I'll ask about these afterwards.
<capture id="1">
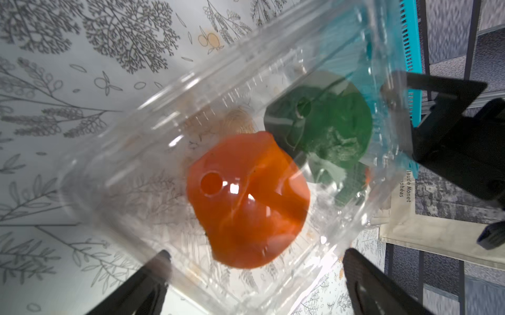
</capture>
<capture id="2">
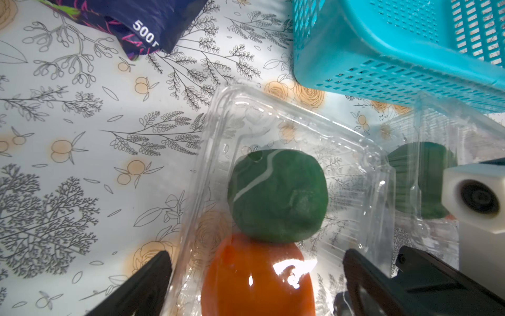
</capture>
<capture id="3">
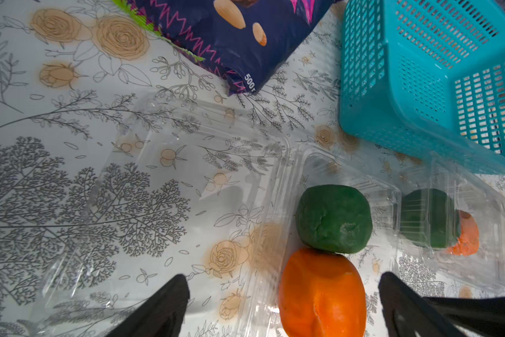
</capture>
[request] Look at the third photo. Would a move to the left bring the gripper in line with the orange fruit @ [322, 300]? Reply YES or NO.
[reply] NO
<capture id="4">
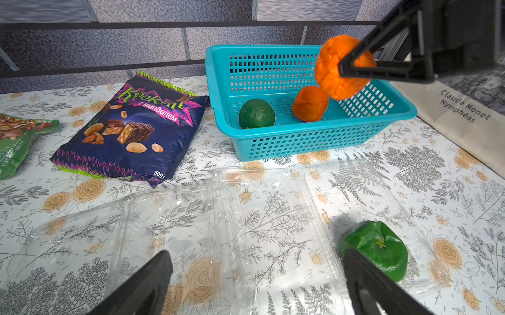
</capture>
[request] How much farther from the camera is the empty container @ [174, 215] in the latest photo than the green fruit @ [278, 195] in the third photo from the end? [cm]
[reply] 16.0 cm
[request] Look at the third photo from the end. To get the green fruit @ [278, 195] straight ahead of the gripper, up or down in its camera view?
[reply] up
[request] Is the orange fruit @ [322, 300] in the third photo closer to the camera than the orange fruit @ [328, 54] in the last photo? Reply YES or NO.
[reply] YES
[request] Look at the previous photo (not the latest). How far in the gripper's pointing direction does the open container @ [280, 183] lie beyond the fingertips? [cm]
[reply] approx. 12.3 cm
